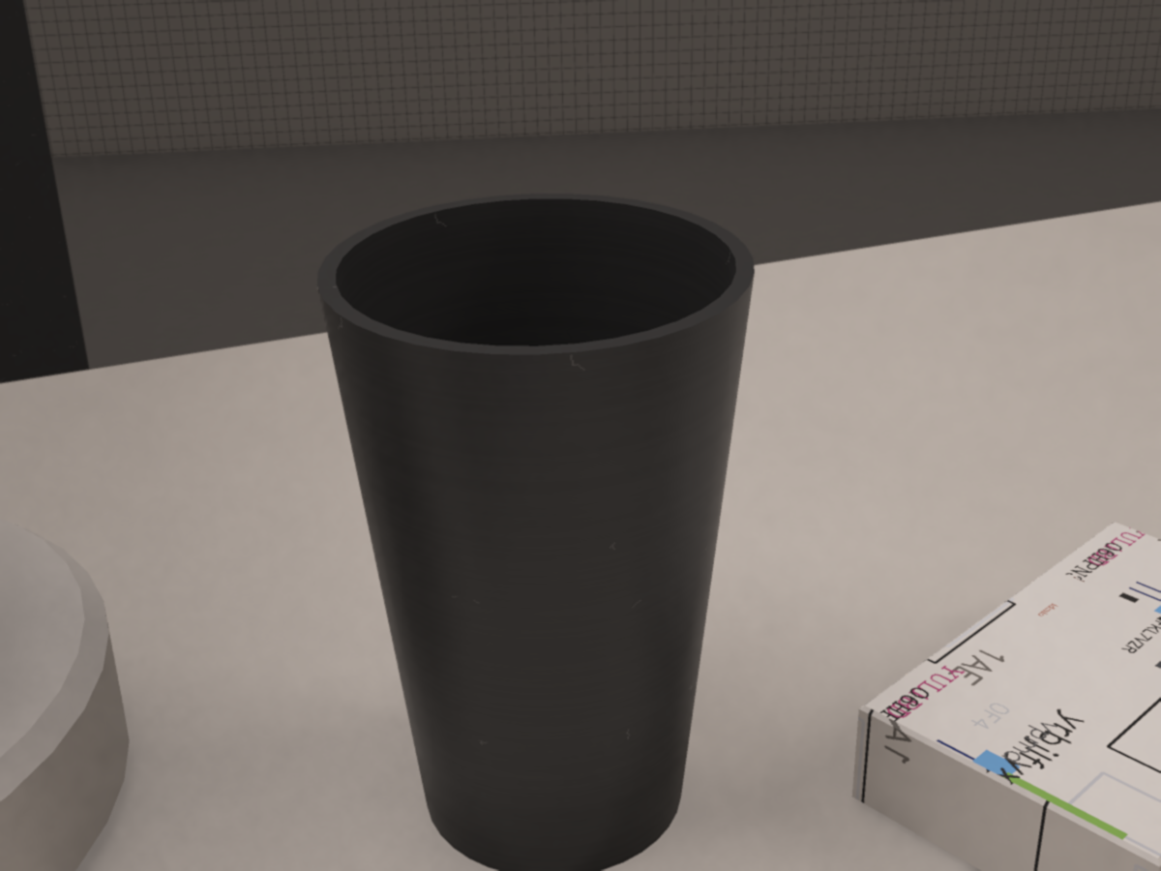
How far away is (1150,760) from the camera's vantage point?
0.285 meters

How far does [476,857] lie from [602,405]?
10.5cm

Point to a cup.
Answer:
(543, 500)

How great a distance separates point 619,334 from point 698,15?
3596 millimetres

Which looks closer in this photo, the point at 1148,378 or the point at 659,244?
the point at 659,244

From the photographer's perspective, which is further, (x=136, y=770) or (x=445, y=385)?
(x=136, y=770)

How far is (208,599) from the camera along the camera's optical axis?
380 mm

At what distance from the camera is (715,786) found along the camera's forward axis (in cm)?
31.6

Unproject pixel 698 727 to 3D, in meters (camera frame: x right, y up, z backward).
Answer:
(0.025, -0.062, -0.333)

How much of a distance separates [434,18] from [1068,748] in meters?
3.590

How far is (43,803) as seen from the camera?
0.919 feet

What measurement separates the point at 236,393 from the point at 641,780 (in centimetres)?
23.7

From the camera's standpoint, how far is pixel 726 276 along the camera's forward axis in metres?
0.272

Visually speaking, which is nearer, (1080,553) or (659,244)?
(659,244)

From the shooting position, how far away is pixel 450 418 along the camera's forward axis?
9.51 inches

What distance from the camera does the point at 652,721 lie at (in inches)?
11.10

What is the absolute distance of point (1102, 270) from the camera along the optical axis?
0.556 metres

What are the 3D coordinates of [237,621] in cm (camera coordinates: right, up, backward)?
(-8.1, -4.4, -37.1)
